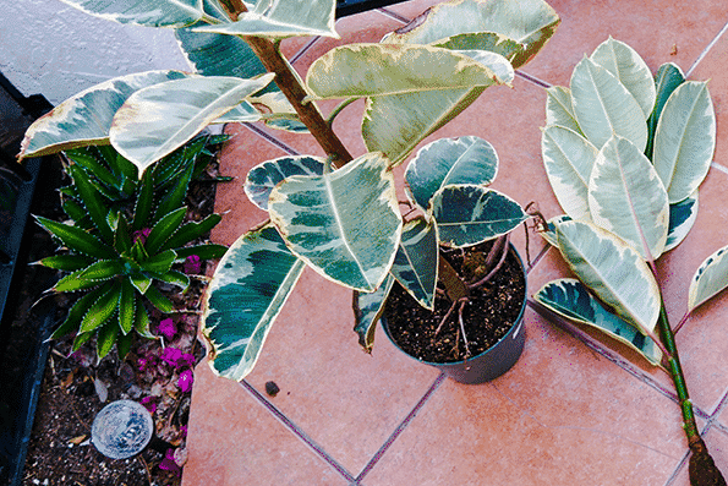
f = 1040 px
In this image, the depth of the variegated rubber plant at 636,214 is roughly 133.4 cm.
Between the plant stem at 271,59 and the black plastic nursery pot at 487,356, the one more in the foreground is the plant stem.
